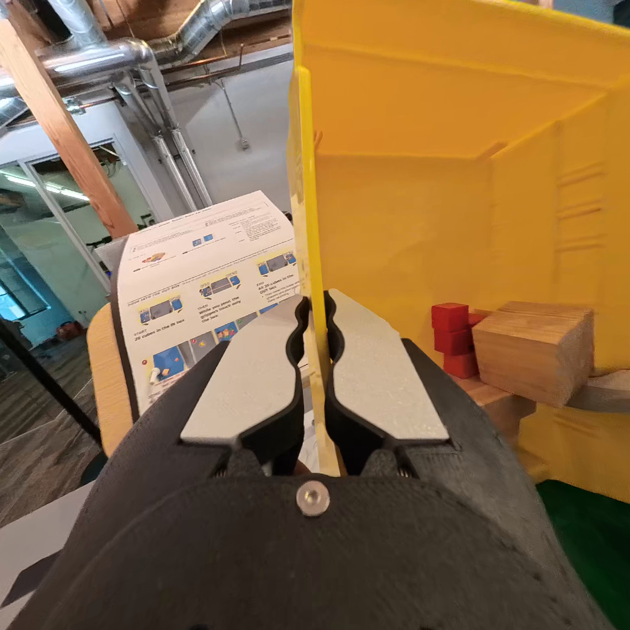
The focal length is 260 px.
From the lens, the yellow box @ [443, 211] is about 0.2 m away.
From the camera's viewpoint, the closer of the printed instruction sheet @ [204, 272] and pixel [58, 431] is the printed instruction sheet @ [204, 272].
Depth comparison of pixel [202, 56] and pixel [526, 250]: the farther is pixel [202, 56].
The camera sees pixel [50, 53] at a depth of 2.0 m.
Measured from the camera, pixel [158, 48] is 2.6 m away.
